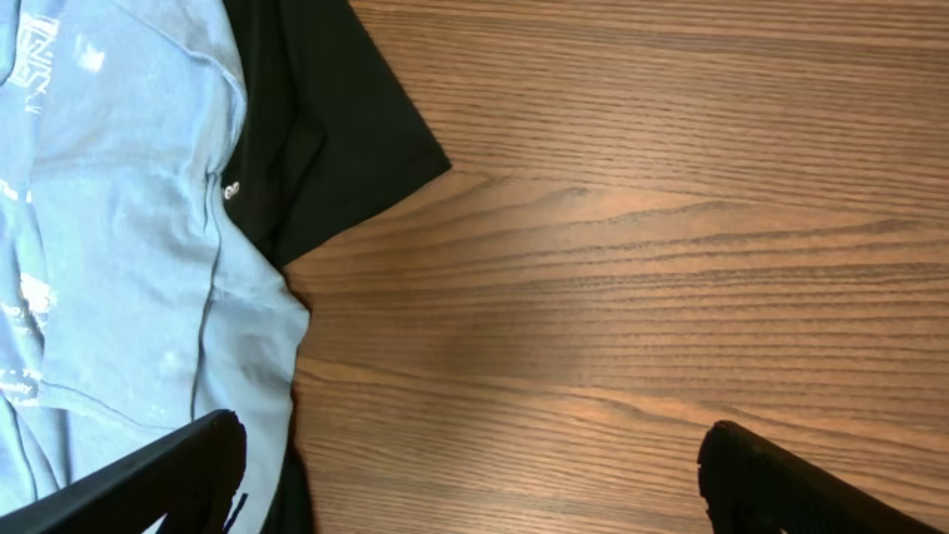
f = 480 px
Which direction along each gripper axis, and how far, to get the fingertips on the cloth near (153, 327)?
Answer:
179 mm to the left, 74 mm down, 153 mm forward
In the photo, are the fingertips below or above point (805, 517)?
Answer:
above
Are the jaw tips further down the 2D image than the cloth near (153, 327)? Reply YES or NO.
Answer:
YES
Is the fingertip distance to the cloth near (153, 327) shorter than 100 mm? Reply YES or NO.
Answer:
NO
